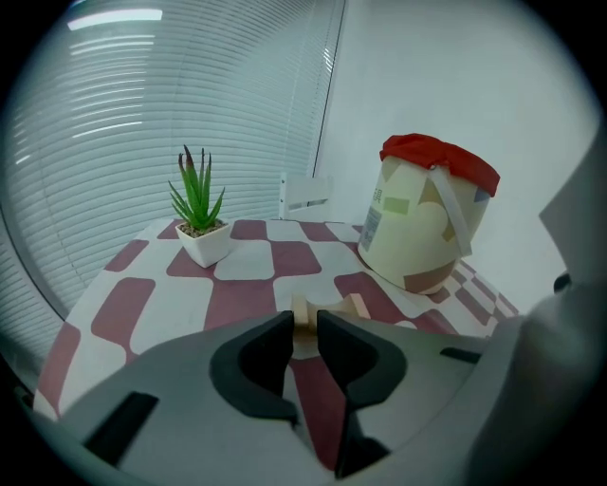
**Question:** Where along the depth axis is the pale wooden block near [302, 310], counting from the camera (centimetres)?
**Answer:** 10.7 cm

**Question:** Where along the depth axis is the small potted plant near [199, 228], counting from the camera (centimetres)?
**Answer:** 14.4 cm

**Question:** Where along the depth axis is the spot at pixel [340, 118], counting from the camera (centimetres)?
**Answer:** 55.0 cm

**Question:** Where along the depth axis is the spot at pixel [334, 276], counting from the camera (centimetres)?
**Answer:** 18.2 cm

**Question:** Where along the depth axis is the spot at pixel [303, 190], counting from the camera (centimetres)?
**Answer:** 55.0 cm

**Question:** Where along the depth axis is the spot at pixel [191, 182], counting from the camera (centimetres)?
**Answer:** 12.5 cm

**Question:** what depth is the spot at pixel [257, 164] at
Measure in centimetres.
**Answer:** 44.5 cm

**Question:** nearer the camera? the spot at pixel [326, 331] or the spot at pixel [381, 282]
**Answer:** the spot at pixel [326, 331]

